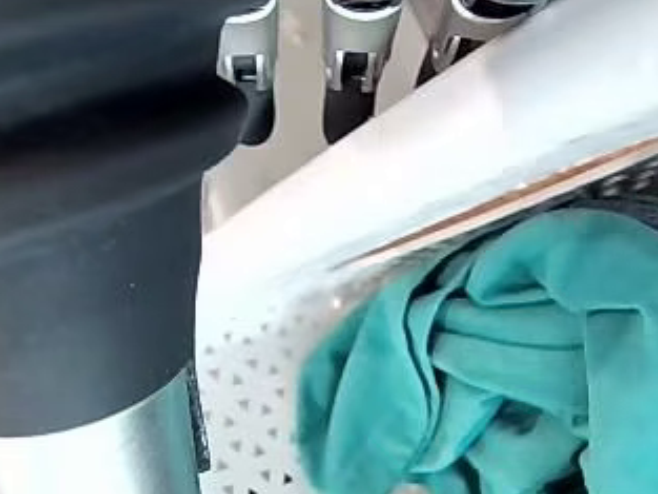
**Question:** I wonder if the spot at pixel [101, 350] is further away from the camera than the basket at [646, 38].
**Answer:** No.

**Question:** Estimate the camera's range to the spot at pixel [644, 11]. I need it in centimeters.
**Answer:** About 9.3 centimeters.

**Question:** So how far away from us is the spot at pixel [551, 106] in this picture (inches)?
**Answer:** About 4.2 inches.

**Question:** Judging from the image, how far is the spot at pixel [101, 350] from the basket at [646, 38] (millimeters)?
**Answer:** About 83 millimeters.

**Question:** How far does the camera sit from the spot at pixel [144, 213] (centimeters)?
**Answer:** About 5.7 centimeters.

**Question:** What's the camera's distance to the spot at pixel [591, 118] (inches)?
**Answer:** About 4.2 inches.

